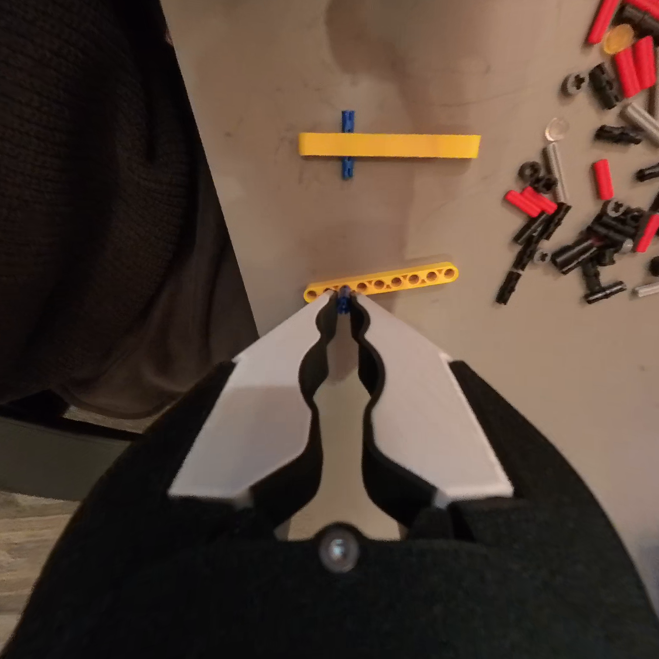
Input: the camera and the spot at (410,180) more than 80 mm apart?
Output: yep
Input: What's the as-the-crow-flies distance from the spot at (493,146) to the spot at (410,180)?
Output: 35 mm
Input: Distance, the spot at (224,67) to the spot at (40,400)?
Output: 353 mm
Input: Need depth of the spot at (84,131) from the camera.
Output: 182 mm
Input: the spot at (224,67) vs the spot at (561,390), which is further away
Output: the spot at (561,390)
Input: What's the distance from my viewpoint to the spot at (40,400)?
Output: 347 mm
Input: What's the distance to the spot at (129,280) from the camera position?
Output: 241 mm
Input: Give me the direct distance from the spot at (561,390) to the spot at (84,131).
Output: 281 mm
